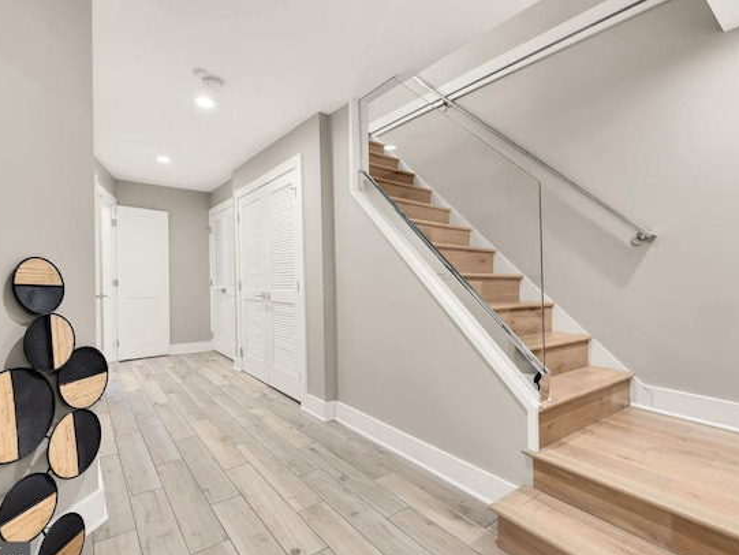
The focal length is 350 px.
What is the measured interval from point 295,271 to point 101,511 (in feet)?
6.75

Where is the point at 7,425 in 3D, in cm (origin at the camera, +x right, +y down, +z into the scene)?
(-123, 51, 121)

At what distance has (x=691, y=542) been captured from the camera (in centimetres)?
120

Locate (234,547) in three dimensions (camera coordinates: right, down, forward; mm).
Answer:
(-583, 1166, 1521)

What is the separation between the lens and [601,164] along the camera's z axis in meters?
2.33

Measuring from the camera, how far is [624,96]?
7.27ft

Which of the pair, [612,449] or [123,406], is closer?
[612,449]

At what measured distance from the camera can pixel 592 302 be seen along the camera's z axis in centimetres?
240

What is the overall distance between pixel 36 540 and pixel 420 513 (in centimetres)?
157

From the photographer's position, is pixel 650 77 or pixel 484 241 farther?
pixel 484 241

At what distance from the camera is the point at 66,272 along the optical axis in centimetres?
155

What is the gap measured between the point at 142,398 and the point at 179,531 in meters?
2.31

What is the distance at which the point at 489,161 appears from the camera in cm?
280

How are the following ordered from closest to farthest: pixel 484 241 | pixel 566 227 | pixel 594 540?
1. pixel 594 540
2. pixel 566 227
3. pixel 484 241

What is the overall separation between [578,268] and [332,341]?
1.95 m

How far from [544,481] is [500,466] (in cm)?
22

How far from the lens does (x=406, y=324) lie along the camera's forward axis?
2.33 m

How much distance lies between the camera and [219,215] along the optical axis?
5514 mm

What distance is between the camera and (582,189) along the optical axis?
2.39 m

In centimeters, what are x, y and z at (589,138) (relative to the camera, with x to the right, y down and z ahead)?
(148, -93, 237)

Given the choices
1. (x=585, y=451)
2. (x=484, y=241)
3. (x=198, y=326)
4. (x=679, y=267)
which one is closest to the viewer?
(x=585, y=451)

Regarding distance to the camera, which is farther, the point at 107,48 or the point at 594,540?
the point at 107,48

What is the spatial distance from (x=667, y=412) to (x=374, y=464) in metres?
1.80
